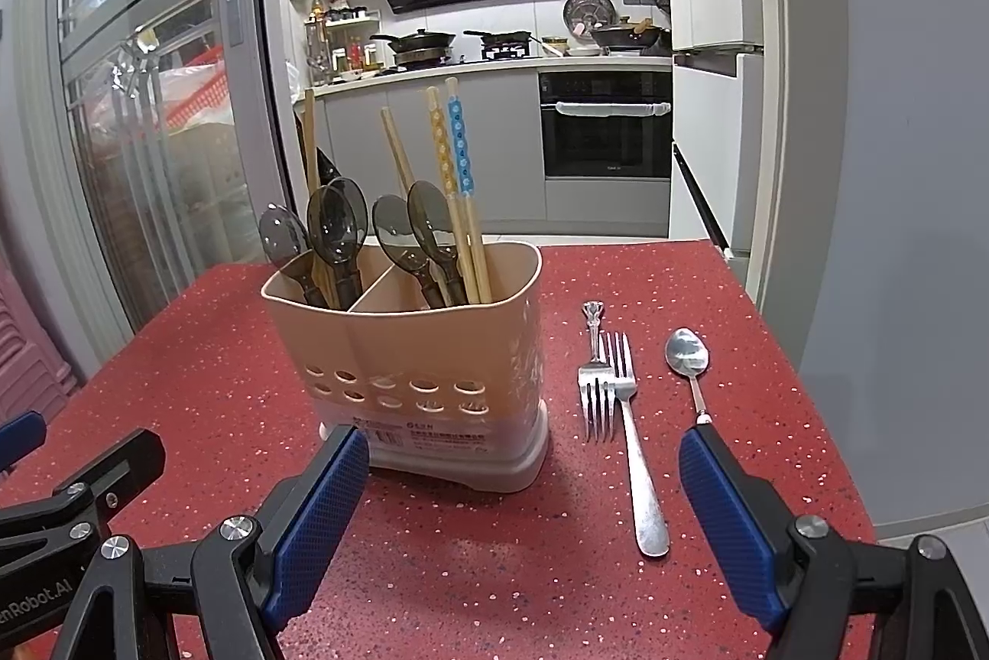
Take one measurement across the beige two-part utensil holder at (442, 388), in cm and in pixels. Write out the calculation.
Physical span ≈ 12.2 cm
Opposite edges: (402, 271), (407, 471)
Apparent span = √((407 − 402)² + (471 − 271)²) = 200 px
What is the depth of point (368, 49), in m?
2.152
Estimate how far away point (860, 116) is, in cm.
33.9
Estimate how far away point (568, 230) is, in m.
2.056
